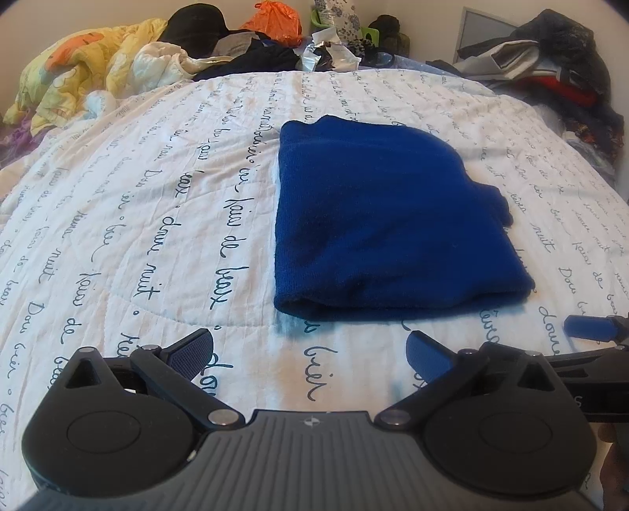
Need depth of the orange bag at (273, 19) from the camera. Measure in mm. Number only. 1089
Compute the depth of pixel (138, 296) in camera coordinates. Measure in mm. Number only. 193
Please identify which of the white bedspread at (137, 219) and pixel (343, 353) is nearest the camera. pixel (343, 353)
